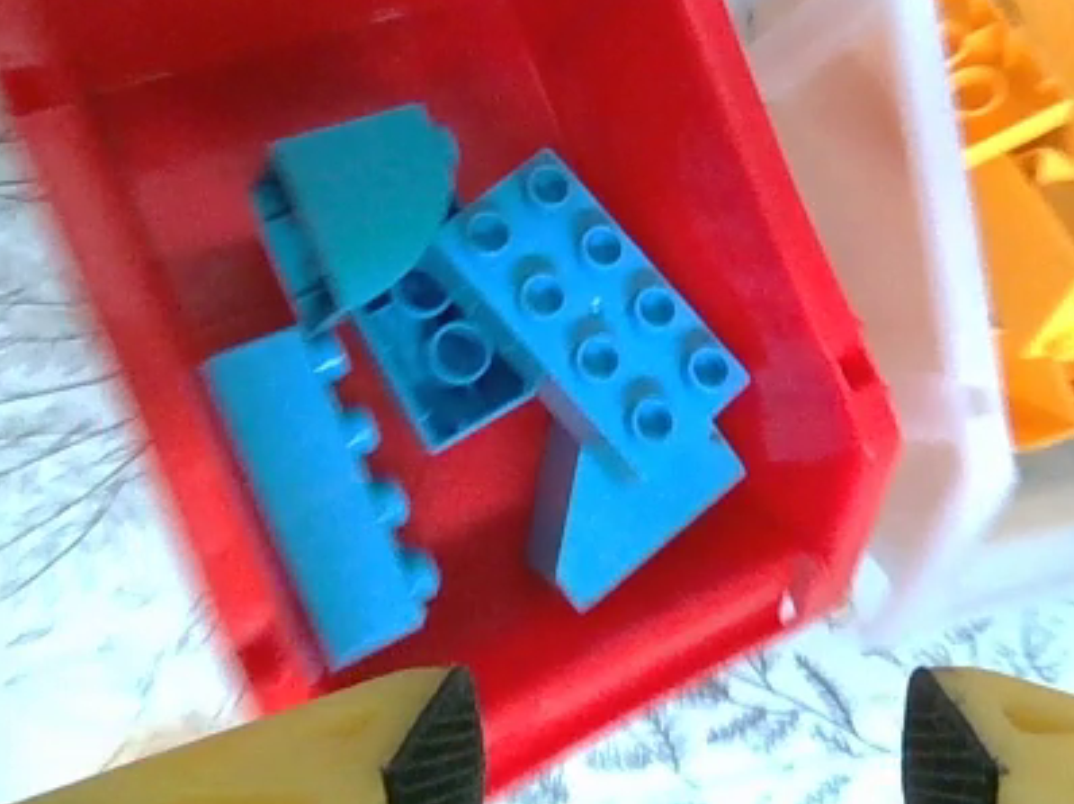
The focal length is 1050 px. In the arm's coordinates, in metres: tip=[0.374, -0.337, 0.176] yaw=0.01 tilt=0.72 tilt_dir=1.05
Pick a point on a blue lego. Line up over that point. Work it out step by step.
Blue lego: at (360, 586)
Where the gripper would land: (433, 600)
Gap right in the picture ≈ -0.015 m
Gap up in the picture ≈ 0.003 m
Picture right, in the arm's axes = (cos(yaw), sin(yaw)) = (cos(0.01), sin(0.01)) = (1.000, 0.010)
Picture up, in the arm's axes = (-sin(yaw), cos(yaw)) = (-0.010, 1.000)
Move = gap right * picture right + gap up * picture up = -0.015 * (1.000, 0.010) + 0.003 * (-0.010, 1.000) = (-0.015, 0.003) m
Target = tip + move = (0.374, -0.337) + (-0.015, 0.003) = (0.359, -0.334) m
Distance to move = sqrt((-0.015)^2 + 0.003^2) = 0.015 m
Lined up before the move (within 0.02 m)? 0.015 < 0.02, so yes
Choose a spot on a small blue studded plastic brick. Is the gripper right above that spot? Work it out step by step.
Small blue studded plastic brick: at (535, 263)
Where the gripper would land: (433, 600)
Gap right in the picture ≈ 0.016 m
Gap up in the picture ≈ 0.066 m
Picture right, in the arm's axes = (cos(yaw), sin(yaw)) = (cos(0.01), sin(0.01)) = (1.000, 0.010)
Picture up, in the arm's axes = (-sin(yaw), cos(yaw)) = (-0.010, 1.000)
Move = gap right * picture right + gap up * picture up = 0.016 * (1.000, 0.010) + 0.066 * (-0.010, 1.000) = (0.015, 0.066) m
Target = tip + move = (0.374, -0.337) + (0.015, 0.066) = (0.389, -0.271) m
Distance to move = sqrt(0.015^2 + 0.066^2) = 0.068 m
Lined up (within 0.02 m)? 0.068 >= 0.02, so no
